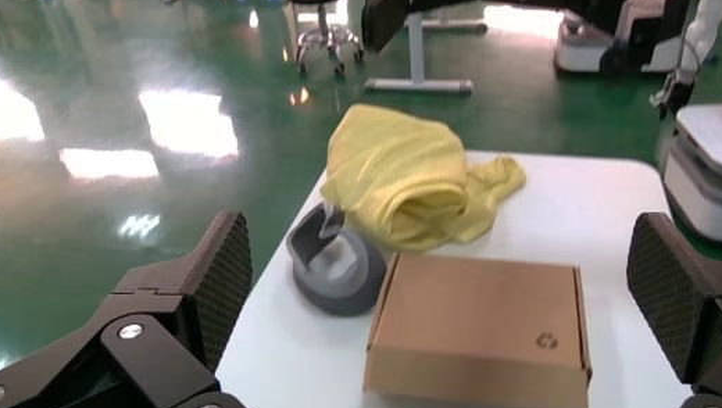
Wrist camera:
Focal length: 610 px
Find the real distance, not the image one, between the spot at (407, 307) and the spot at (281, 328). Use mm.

166

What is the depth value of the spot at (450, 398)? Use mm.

558

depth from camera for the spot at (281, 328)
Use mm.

670

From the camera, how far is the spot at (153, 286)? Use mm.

126

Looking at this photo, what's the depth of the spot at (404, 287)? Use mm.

595

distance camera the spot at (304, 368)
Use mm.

626

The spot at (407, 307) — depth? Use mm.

575

